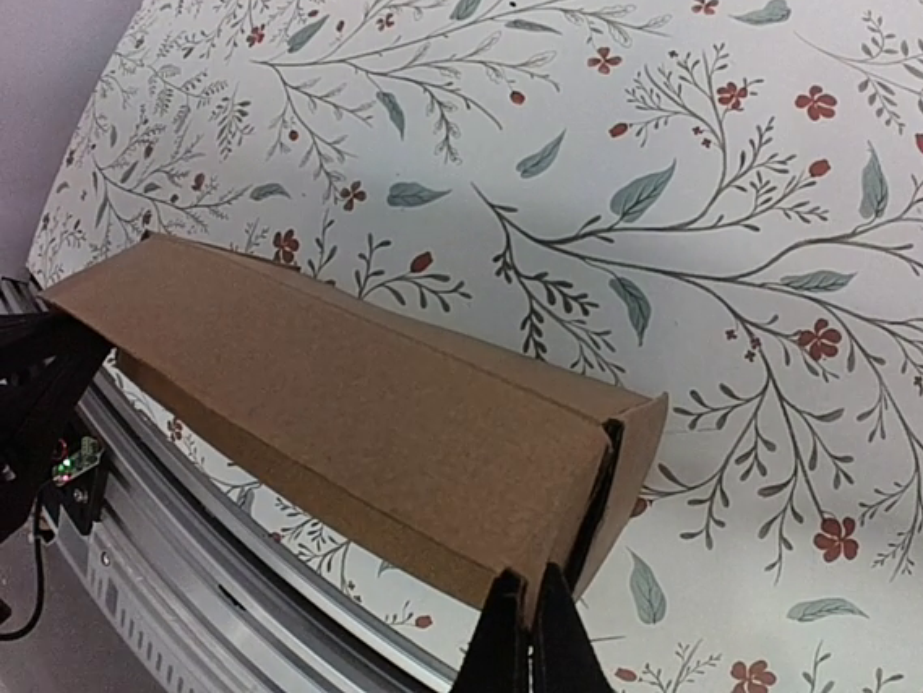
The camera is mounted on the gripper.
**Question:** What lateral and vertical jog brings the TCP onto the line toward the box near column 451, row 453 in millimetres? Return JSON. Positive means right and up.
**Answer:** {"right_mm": -14, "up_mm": 19}

